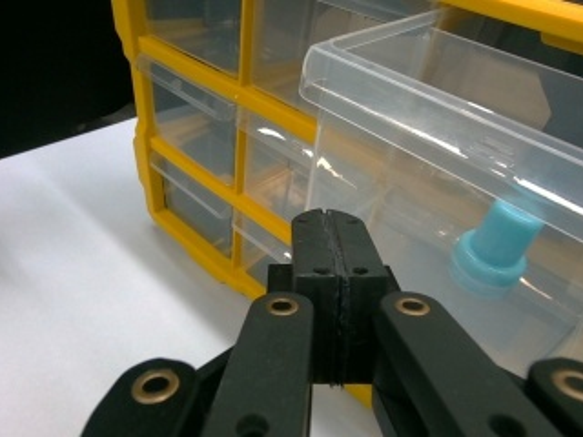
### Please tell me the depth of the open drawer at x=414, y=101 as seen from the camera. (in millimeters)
97

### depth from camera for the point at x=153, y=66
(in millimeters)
327

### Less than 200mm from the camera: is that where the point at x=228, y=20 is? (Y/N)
N

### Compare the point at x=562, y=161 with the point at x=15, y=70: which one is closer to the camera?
point at x=562, y=161

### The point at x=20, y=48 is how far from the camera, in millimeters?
1213

